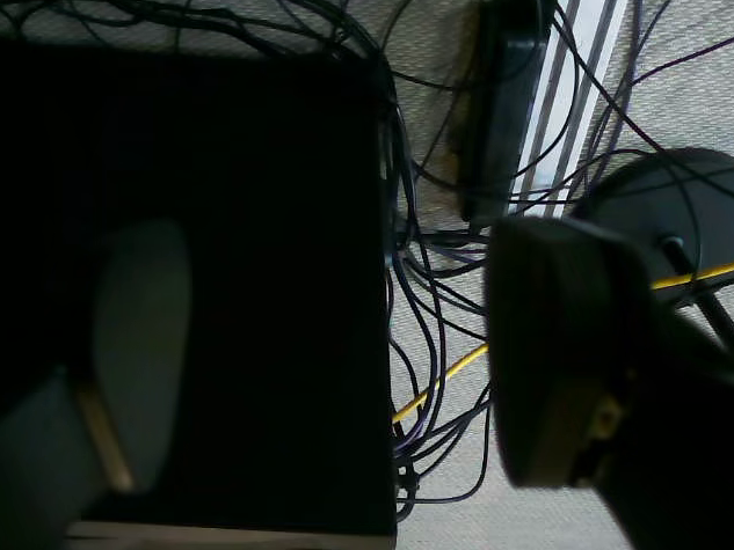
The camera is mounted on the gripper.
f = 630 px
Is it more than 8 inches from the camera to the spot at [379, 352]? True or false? true
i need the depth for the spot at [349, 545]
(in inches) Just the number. 9.8
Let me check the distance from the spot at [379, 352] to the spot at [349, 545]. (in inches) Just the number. 3.9
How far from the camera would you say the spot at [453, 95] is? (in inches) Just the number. 24.8
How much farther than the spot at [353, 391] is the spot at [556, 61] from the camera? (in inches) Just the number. 11.2
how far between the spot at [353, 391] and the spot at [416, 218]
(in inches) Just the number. 15.2
